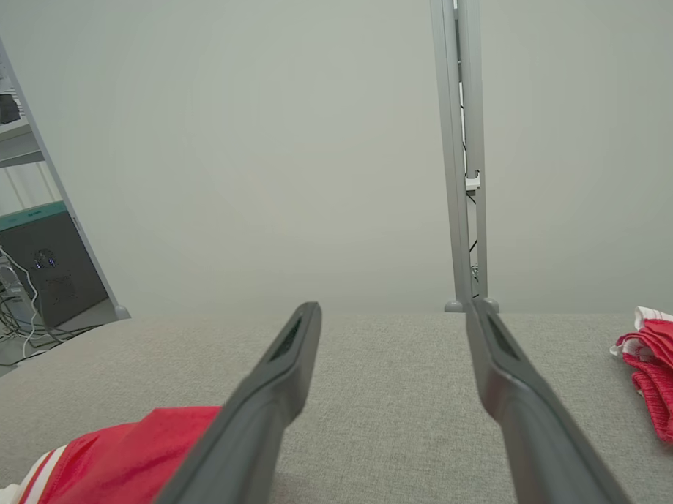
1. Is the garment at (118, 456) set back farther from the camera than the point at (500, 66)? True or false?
false
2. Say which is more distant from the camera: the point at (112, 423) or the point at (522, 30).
the point at (522, 30)
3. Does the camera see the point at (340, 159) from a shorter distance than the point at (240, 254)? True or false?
true
